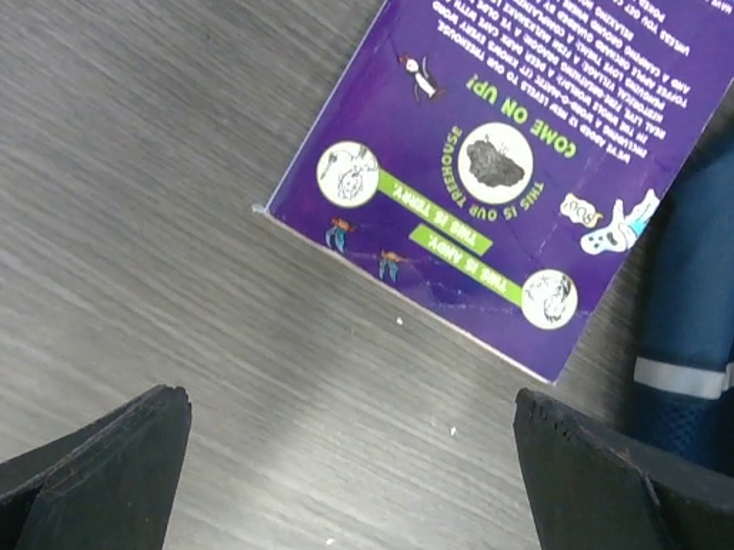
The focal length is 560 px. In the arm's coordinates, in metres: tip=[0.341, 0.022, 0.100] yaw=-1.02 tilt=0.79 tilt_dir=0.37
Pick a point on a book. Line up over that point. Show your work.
Book: pixel (500, 139)
Where the gripper would land: (315, 356)
Error right in the image ~ 0.067 m
Error up in the image ~ 0.084 m
Image right, in the arm's axes = (cos(yaw), sin(yaw)) = (cos(-1.02), sin(-1.02)) = (0.523, -0.852)
Image up, in the arm's axes = (-sin(yaw), cos(yaw)) = (0.852, 0.523)
Move = error right * image right + error up * image up = 0.067 * (0.523, -0.852) + 0.084 * (0.852, 0.523) = (0.107, -0.013) m
New position = tip + move = (0.341, 0.022) + (0.107, -0.013) = (0.448, 0.009) m
Length of the move = sqrt(0.107**2 + (-0.013)**2) = 0.108 m
Lined up before moving (within 0.02 m)? 0.108 >= 0.02, so no
